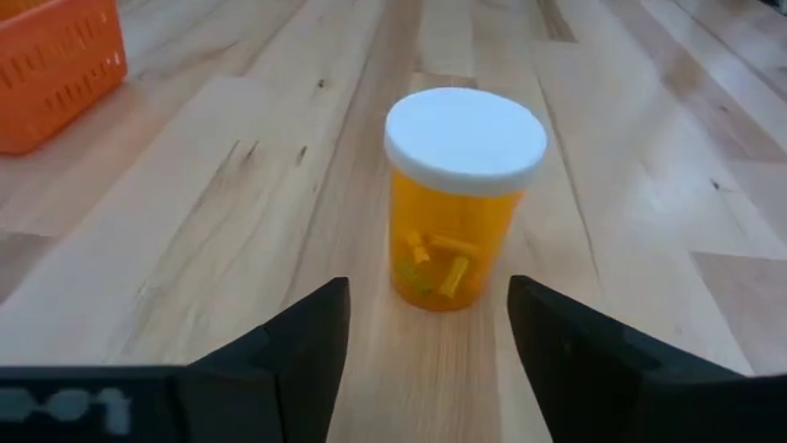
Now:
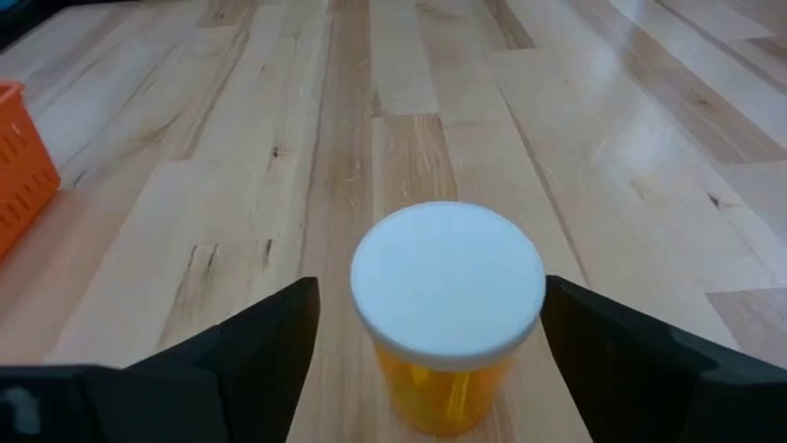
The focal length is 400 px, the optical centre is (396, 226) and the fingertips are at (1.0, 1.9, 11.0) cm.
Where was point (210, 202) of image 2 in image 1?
[257, 111]
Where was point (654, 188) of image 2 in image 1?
[662, 168]
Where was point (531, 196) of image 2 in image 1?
[548, 158]
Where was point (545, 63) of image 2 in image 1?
[584, 57]
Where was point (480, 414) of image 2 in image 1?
[469, 297]
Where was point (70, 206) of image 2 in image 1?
[131, 94]
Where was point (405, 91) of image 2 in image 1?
[447, 56]
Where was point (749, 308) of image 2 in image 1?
[727, 267]
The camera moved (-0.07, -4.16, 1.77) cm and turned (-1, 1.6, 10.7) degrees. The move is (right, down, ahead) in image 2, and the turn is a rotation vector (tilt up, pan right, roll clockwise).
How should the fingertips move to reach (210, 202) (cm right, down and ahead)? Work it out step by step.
In image 1: (257, 111)
Lens distortion: small
Without the rotation = (257, 111) rotated by (1, -1.6, -10.7) degrees = (224, 132)
Parallax in y = 132 - 202 = -70 px
Pixels from centre = 132 - 226 = -94 px
Depth = (focal length * move down - pixels from centre * move ahead) / parallax = (400 * (-4.16) - (-94) * 1.77) / (-70) = (-1664 - (-166.38)) / (-70) = -1497.62 / (-70) = 21.4 cm
Right of the camera = (x - centre x) * depth / focal length = (210 - 396) * 21.4 / 400 = -10.0 cm
Down from the camera = (y - centre y) * depth / focal length = (202 - 226) * 21.4 / 400 = -1.3 cm
Offset = (right, down, depth) - fingertips = (-10.0, -1.3, 21.4) - (1.0, 1.9, 11.0) = (-11.0, -3.2, 10.4) cm
Between the fingers? no
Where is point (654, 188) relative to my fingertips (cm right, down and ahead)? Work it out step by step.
In image 1: (662, 168)
Lens distortion: small
Without the rotation = (662, 168) rotated by (1, -1.6, -10.7) degrees = (631, 115)
Parallax in y = 115 - 188 = -73 px
Pixels from centre = 115 - 226 = -111 px
Depth = (focal length * move down - pixels from centre * move ahead) / parallax = (400 * (-4.16) - (-111) * 1.77) / (-73) = (-1664 - (-196.47)) / (-73) = -1467.53 / (-73) = 20.1 cm
Right of the camera ≈ 13.2 cm
Down from the camera ≈ -1.9 cm
Offset = (right, down, depth) - fingertips = (13.2, -1.9, 20.1) - (1.0, 1.9, 11.0) = (12.2, -3.8, 9.1) cm
Between the fingers? no
